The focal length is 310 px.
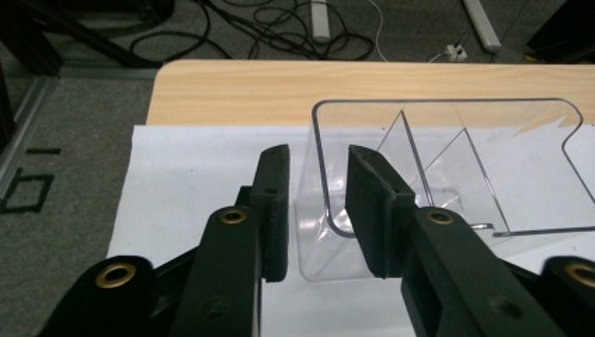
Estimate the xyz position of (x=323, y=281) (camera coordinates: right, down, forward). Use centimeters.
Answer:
(1.6, 7.2, 19.3)

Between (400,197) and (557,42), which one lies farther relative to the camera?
(557,42)

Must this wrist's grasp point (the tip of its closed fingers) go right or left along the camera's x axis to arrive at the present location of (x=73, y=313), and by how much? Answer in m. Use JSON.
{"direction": "left", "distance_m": 0.048}

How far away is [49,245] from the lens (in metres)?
0.770

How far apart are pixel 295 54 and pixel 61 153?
33.36 inches

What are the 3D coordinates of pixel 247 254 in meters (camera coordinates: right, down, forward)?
(-0.010, 0.017, 0.062)

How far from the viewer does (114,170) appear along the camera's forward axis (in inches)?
34.59

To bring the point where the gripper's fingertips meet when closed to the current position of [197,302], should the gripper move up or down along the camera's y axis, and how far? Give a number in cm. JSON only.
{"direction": "down", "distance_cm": 2.1}

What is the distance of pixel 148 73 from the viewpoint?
1.049m

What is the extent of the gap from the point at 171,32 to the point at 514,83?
118.6 centimetres

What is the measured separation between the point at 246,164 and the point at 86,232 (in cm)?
78.2

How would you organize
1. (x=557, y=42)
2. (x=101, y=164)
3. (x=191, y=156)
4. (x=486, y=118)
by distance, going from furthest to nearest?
(x=557, y=42)
(x=101, y=164)
(x=191, y=156)
(x=486, y=118)

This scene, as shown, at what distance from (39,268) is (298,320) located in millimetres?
860

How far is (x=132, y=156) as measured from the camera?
0.223m

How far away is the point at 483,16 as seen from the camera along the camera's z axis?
133.9 cm

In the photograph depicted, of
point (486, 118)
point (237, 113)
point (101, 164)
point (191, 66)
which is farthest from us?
point (101, 164)

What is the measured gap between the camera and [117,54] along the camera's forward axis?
38.43 inches

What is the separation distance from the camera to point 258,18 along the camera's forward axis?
125.6cm

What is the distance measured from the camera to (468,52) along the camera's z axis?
1272 mm

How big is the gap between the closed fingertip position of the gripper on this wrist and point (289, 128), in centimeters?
14.4

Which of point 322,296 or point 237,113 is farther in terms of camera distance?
point 237,113

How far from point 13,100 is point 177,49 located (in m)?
0.528

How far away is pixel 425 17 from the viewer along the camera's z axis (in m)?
1.368

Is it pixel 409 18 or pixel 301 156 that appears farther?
pixel 409 18

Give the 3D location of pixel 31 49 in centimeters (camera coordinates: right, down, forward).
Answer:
(-80.8, -36.1, 91.9)

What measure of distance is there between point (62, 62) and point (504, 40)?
1733 millimetres

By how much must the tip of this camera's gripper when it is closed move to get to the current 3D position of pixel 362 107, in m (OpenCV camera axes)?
(0.020, -0.030, 0.026)
